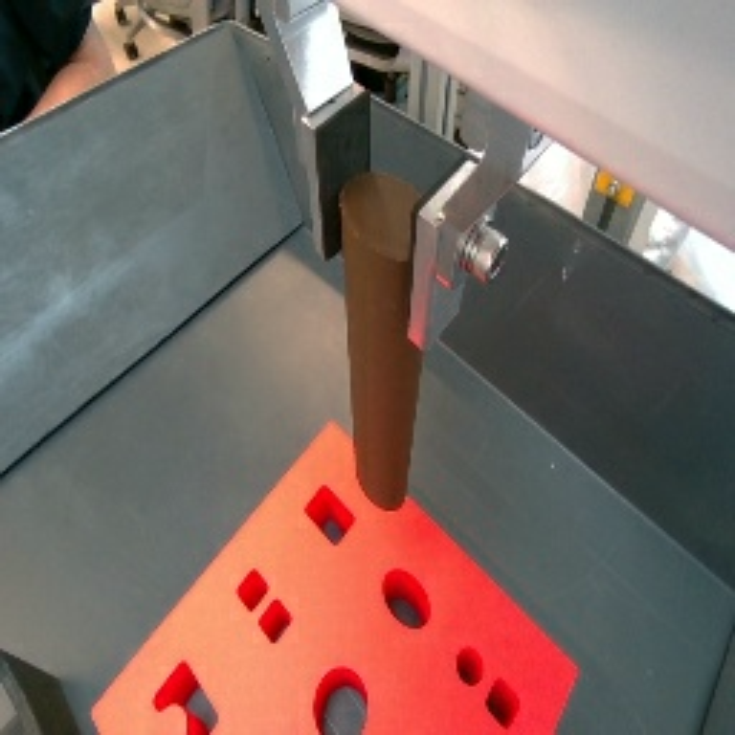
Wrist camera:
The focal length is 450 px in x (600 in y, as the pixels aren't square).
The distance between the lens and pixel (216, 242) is 538 millimetres.
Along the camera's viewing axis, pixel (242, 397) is 466 millimetres out.
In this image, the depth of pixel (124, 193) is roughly 495 millimetres.
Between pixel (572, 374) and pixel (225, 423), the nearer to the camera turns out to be pixel (572, 374).
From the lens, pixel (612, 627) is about 351 millimetres away.
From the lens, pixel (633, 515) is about 394 millimetres away.
